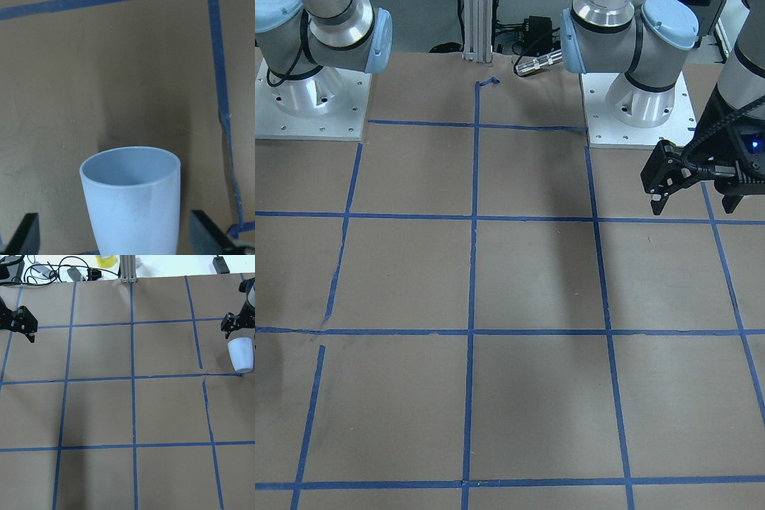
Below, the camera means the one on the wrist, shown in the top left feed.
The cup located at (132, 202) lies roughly 0.7 inches from the fingertips.
